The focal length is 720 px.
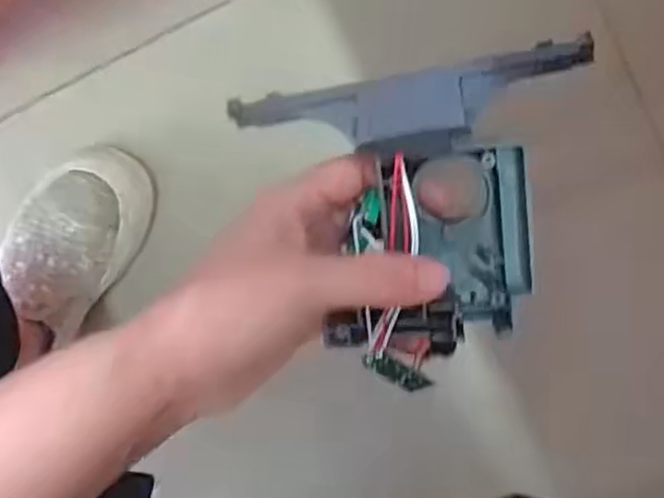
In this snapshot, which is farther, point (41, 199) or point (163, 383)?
point (41, 199)

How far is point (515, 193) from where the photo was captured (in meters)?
0.265

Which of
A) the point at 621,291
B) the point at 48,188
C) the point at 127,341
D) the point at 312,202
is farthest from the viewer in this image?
the point at 621,291

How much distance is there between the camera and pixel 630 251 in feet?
2.158

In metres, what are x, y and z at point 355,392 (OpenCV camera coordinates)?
(0.022, 0.122, 0.627)

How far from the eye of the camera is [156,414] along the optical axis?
25.6 cm

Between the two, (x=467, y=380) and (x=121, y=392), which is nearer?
(x=121, y=392)

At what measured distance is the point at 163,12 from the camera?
68.4cm

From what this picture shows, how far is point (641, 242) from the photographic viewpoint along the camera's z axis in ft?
2.136

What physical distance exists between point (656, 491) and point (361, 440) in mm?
264

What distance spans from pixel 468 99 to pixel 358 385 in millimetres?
412

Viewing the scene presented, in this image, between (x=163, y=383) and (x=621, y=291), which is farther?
(x=621, y=291)

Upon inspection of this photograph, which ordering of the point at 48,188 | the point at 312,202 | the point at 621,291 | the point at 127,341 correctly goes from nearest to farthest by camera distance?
1. the point at 127,341
2. the point at 312,202
3. the point at 48,188
4. the point at 621,291

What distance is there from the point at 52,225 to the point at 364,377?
0.279m

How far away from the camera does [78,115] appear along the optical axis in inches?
24.94

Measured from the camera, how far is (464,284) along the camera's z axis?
28.9 centimetres

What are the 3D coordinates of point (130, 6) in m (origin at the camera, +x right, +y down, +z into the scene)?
(-0.184, -0.225, 0.675)

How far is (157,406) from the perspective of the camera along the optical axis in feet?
0.837

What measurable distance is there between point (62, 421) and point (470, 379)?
426mm

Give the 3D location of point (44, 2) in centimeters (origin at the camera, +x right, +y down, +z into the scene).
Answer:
(-24.3, -21.3, 63.4)

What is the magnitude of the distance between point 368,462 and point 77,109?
390mm

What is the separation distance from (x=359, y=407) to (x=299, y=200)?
0.389 metres

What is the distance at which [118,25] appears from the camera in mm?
683
